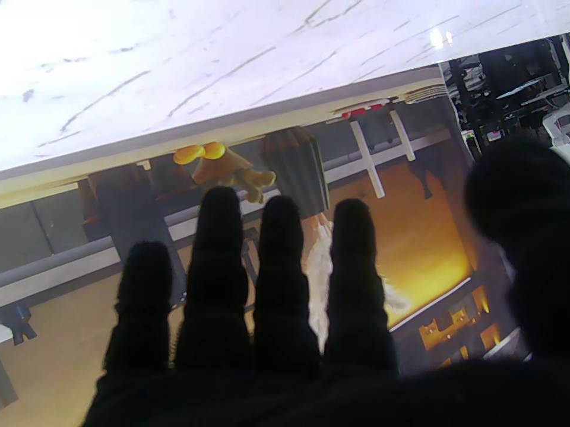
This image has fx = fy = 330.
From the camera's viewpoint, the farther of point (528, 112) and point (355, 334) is point (528, 112).
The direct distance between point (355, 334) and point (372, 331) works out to 0.5 centimeters.
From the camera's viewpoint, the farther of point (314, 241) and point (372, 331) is point (314, 241).
